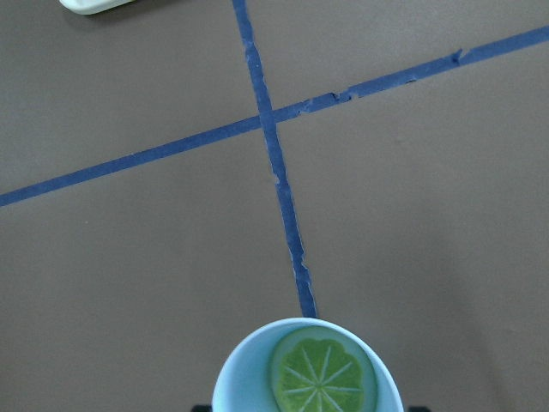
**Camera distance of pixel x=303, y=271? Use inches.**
9.9

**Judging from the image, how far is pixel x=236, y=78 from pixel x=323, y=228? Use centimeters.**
12.8

